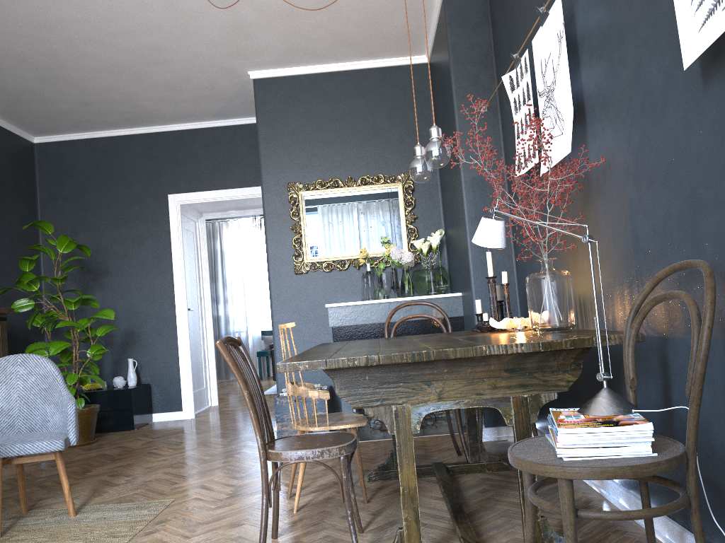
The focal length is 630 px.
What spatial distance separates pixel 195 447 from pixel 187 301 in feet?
6.90

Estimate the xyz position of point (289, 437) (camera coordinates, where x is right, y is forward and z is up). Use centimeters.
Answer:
(-29, 247, -61)

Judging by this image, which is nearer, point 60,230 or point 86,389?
point 86,389

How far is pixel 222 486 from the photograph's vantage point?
340 cm

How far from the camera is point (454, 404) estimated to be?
2.07 meters

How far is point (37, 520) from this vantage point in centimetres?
303

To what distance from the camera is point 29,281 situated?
5152 mm

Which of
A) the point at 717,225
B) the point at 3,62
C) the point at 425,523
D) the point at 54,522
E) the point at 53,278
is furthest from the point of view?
the point at 53,278

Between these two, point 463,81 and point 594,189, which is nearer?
point 594,189

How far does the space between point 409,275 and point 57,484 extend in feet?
9.12

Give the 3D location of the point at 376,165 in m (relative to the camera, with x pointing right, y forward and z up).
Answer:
(0.12, 5.25, 0.98)

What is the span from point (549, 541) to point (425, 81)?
13.5 ft

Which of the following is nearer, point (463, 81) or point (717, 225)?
point (717, 225)

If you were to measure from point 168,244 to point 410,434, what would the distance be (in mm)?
4921

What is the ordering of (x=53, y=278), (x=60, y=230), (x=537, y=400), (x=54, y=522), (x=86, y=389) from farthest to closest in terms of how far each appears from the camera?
(x=60, y=230) > (x=86, y=389) > (x=53, y=278) > (x=54, y=522) > (x=537, y=400)

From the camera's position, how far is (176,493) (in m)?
3.33

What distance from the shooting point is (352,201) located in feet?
17.1

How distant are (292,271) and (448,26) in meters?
2.24

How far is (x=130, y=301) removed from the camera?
6.38 m

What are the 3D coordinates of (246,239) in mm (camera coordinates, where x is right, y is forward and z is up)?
(-2030, 10945, 737)

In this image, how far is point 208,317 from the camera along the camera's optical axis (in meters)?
7.27

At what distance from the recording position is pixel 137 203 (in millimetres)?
6433

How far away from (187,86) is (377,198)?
1.96 metres
